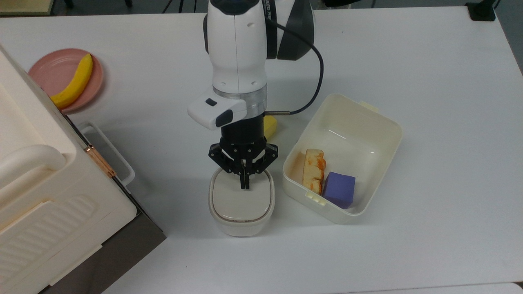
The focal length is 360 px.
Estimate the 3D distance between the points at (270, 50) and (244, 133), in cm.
14.4
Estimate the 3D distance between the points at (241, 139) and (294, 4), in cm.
23.3
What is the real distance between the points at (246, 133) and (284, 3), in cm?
21.7
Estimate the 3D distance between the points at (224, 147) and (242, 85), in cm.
14.9
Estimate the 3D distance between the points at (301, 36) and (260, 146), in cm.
19.8
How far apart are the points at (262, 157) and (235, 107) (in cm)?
15.9
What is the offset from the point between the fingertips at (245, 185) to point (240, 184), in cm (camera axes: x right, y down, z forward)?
-1.0, -0.4, -1.2
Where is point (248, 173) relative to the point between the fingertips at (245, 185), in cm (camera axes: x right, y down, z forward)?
0.7, -2.8, -3.6
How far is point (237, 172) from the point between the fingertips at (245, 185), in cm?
4.9
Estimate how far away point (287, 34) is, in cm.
58.0
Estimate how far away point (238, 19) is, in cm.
48.7
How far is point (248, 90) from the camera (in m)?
0.550
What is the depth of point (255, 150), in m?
0.654
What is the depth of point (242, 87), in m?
0.544
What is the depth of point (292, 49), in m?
0.598
